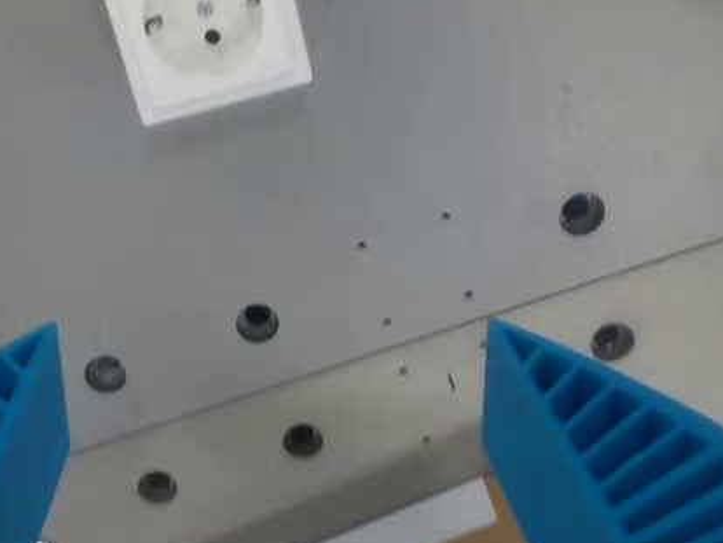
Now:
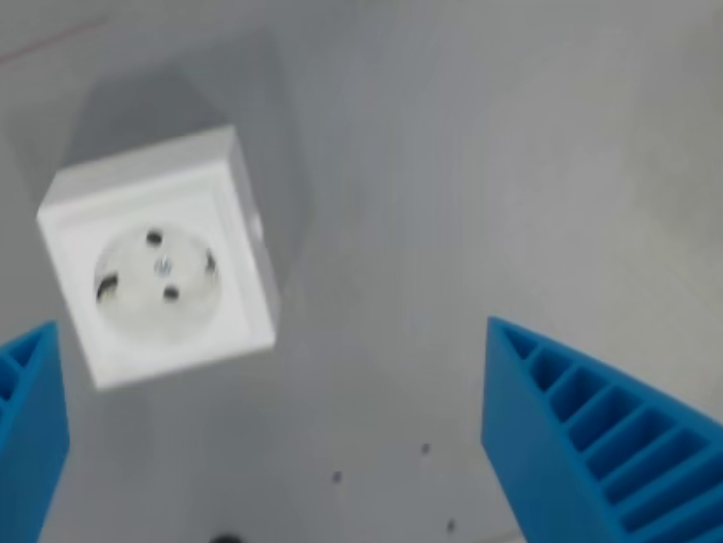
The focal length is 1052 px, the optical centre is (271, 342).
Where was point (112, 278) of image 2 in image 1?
[157, 18]
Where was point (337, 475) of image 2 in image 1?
[362, 244]
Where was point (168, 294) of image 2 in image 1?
[209, 37]
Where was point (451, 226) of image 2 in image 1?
out of view
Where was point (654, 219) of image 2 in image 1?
out of view
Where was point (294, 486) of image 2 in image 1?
[321, 254]
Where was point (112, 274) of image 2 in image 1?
[157, 16]
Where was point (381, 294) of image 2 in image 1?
[407, 57]
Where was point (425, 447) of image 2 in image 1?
[447, 215]
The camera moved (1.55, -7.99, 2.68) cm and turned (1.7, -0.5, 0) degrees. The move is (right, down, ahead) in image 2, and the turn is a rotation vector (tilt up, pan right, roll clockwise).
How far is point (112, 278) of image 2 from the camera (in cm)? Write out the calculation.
In image 1: (157, 18)
Lens distortion: small
Corrected for the turn = (157, 18) rotated by (-1.7, 0.5, 0) degrees = (167, 52)
Disparity in y = 52 - 278 = -226 px
Pixels from centre = 52 - 342 = -290 px
Depth = (focal length * move down - pixels from centre * move ahead) / disparity = (1052 * (-7.99) - (-290) * 2.68) / (-226) = (-8405.48 - (-777.2)) / (-226) = -7628.28 / (-226) = 33.8 cm
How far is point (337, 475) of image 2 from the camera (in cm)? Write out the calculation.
In image 1: (362, 244)
Lens distortion: small
Corrected for the turn = (362, 244) rotated by (-1.7, 0.5, 0) degrees = (371, 275)
Disparity in y = 275 - 475 = -200 px
Pixels from centre = 275 - 342 = -67 px
Depth = (focal length * move down - pixels from centre * move ahead) / disparity = (1052 * (-7.99) - (-67) * 2.68) / (-200) = (-8405.48 - (-179.56)) / (-200) = -8225.92 / (-200) = 41.1 cm
